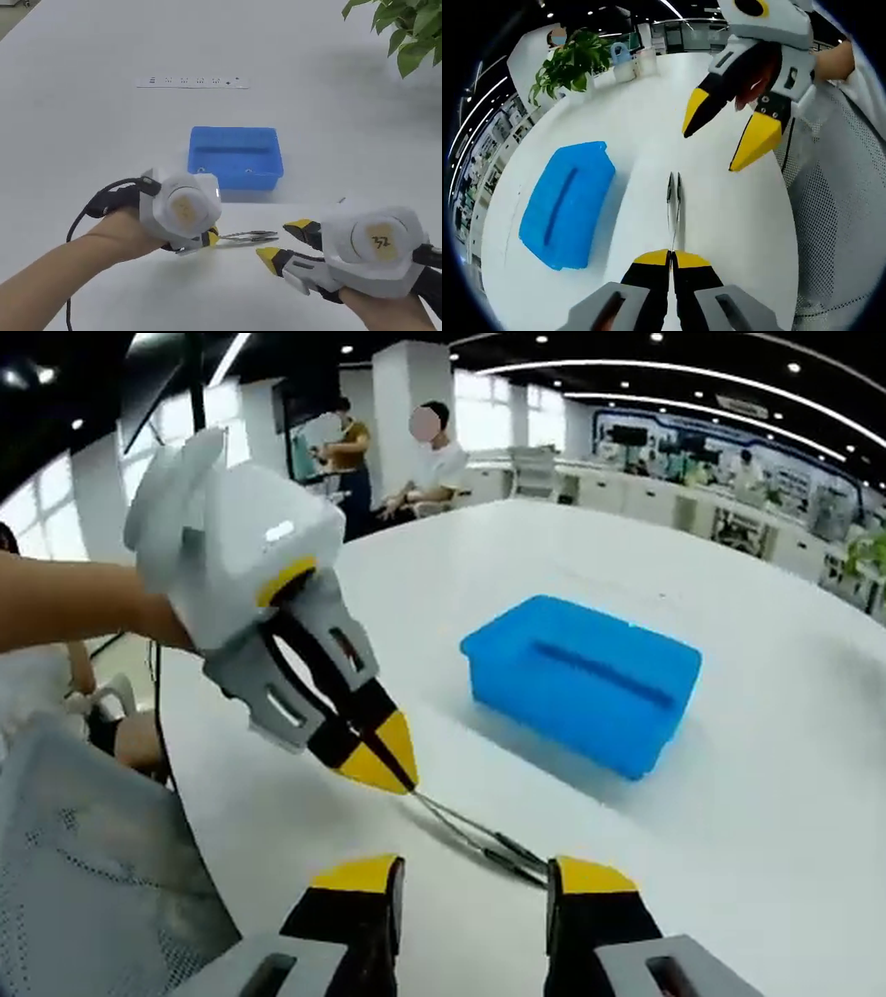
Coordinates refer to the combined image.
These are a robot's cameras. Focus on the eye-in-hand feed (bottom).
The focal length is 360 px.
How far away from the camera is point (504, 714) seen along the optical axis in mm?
281

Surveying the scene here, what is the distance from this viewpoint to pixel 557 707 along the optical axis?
0.23 metres

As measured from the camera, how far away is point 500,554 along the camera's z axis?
0.61 m

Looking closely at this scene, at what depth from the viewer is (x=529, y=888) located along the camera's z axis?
0.537ft

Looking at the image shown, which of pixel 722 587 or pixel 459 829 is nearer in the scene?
pixel 459 829

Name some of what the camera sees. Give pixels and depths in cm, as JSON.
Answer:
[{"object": "blue container", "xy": [586, 679], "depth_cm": 30.4}]

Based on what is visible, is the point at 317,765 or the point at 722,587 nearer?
the point at 317,765

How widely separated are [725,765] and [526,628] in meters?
0.22

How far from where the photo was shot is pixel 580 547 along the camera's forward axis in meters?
0.63

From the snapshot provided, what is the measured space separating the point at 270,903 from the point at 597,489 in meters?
2.89

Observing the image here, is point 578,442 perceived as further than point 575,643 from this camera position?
Yes

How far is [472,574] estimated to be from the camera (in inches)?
21.29

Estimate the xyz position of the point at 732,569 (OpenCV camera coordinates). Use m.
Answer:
(0.598, -0.215, 0.543)

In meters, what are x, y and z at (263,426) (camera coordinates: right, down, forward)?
(-2.199, -2.852, 3.122)

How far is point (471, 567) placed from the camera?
567mm

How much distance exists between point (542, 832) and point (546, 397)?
6.63 metres

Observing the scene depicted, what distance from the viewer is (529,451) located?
2.54 m

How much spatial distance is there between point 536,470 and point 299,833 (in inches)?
120.48
